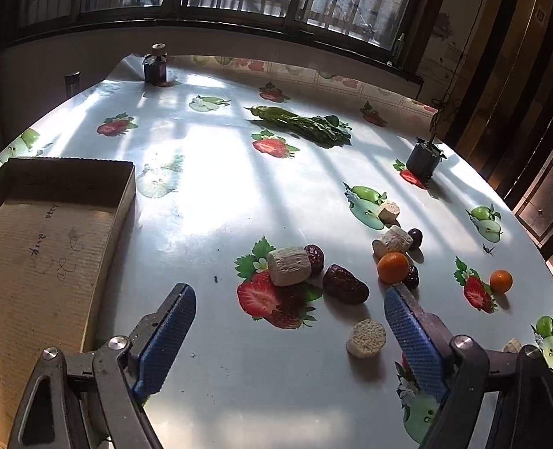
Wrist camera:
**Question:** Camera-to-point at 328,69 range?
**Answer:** roughly 44.4 inches

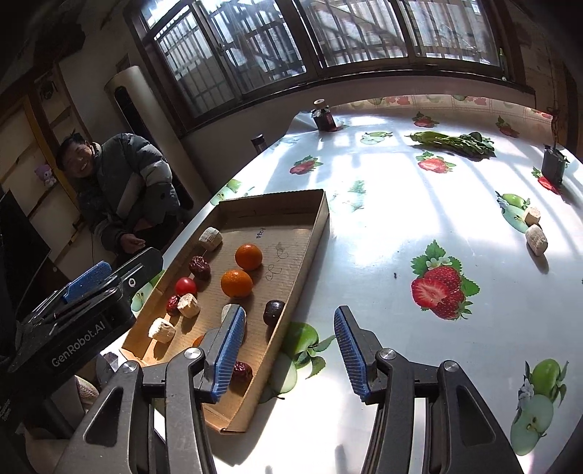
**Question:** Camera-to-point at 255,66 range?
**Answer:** roughly 46.0 inches

